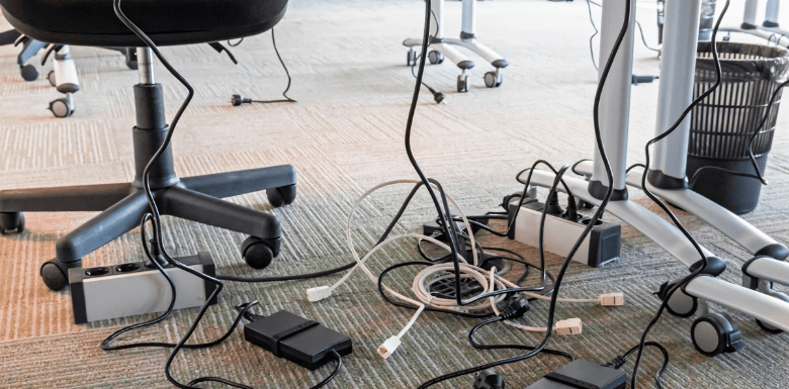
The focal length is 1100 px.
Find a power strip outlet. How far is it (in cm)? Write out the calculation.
Position in the image: (137, 289)
Endpoints: (71, 297), (214, 274)
Apparent span = sqrt((214 - 71)^2 + (297 - 274)^2) = 145 px
True span: about 24.1 cm
Distance = focal length * true span / apparent span = 1100 * 24.1 / 145 = 182.8 cm
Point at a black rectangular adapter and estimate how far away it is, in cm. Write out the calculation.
Position in the image: (296, 338)
Endpoints: (244, 326), (351, 351)
Apparent span = sqrt((351 - 244)^2 + (351 - 326)^2) = 110 px
True span: about 17.1 cm
Distance = focal length * true span / apparent span = 1100 * 17.1 / 110 = 171.0 cm
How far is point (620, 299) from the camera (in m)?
1.876
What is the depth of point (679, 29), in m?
2.046
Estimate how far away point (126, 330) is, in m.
1.799
